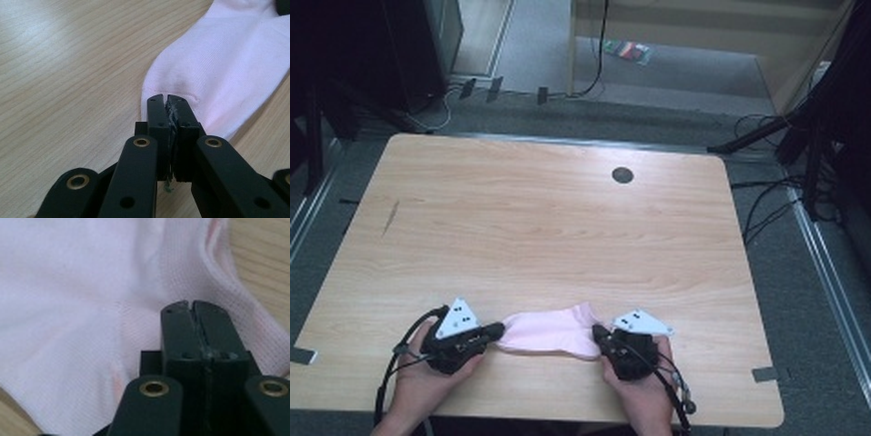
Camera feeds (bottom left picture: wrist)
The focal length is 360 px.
**Question:** Please compare pixel (71, 240) and the sock near (62, 297) and say which is nearer to the camera.
**Answer:** sock near (62, 297)

**Question:** Measure the straight-line distance from pixel (71, 240) to the sock near (62, 297). (Unit: cm) Number only.
**Answer:** 3.3

**Question:** Range to pixel (261, 238)? (Unit: cm) Number only.
**Answer:** 13.1

**Question:** Find the distance between pixel (215, 287) and the camera. (Unit: cm) Number only.
**Answer:** 9.5

**Question:** Let me check the distance from pixel (227, 427) to pixel (231, 323). (Unit: cm) Number only.
**Answer:** 2.5

